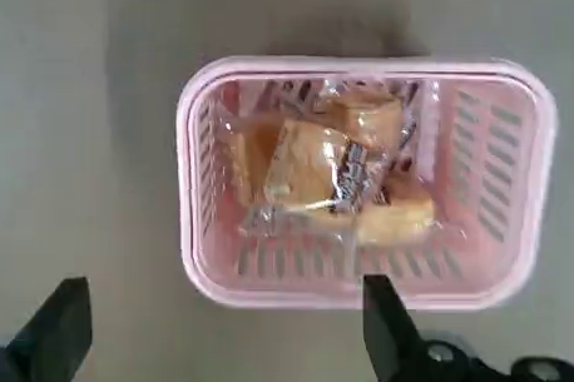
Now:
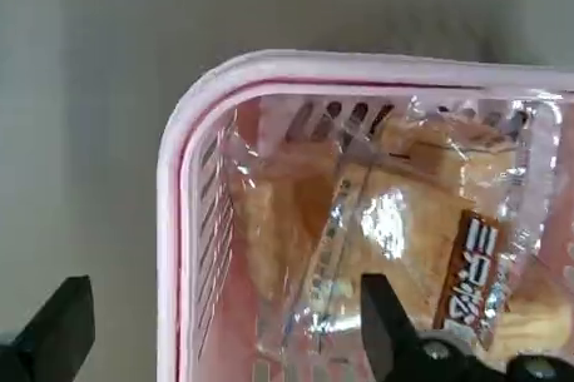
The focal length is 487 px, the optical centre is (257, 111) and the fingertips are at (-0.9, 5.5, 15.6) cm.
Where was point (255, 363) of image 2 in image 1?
[240, 243]
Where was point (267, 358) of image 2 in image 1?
[247, 238]
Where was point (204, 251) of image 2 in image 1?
[204, 171]
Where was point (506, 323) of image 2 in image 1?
[391, 212]
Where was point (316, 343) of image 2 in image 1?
[272, 223]
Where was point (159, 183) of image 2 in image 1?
[176, 130]
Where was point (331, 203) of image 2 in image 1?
[277, 143]
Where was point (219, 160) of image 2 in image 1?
[211, 120]
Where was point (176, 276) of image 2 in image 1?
[188, 182]
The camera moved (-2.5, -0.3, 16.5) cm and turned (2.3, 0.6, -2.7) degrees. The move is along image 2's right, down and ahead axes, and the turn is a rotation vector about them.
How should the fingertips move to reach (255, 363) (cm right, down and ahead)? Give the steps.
In image 1: (240, 243)
Lens distortion: small
Corrected for the turn = (240, 243) rotated by (-2.3, -0.6, 2.7) degrees = (228, 263)
Parallax in y = 263 - 363 = -100 px
Pixels from centre = 263 - 111 = 152 px
Depth = (focal length * move down - pixels from centre * move ahead) / parallax = (487 * (-0.3) - 152 * 16.5) / (-100) = (-146.1 - 2508) / (-100) = -2654.1 / (-100) = 26.5 cm
Right of the camera = (x - centre x) * depth / focal length = (255 - 257) * 26.5 / 487 = -0.1 cm
Down from the camera = (y - centre y) * depth / focal length = (363 - 111) * 26.5 / 487 = 13.7 cm
From the fingertips = (right, down, depth) - fingertips = (-0.1, 13.7, 26.5) - (-0.9, 5.5, 15.6) = (0.8, 8.2, 10.9) cm
Between the fingers? no
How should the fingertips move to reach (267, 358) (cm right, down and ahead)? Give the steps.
In image 1: (247, 238)
Lens distortion: small
Corrected for the turn = (247, 238) rotated by (-2.3, -0.6, 2.7) degrees = (235, 258)
Parallax in y = 258 - 358 = -100 px
Pixels from centre = 258 - 111 = 147 px
Depth = (focal length * move down - pixels from centre * move ahead) / parallax = (487 * (-0.3) - 147 * 16.5) / (-100) = (-146.1 - 2425.5) / (-100) = -2571.6 / (-100) = 25.7 cm
Right of the camera ~ 0.6 cm
Down from the camera ~ 13.2 cm
From the fingertips = (right, down, depth) - fingertips = (0.6, 13.2, 25.7) - (-0.9, 5.5, 15.6) = (1.5, 7.7, 10.1) cm
Between the fingers? no
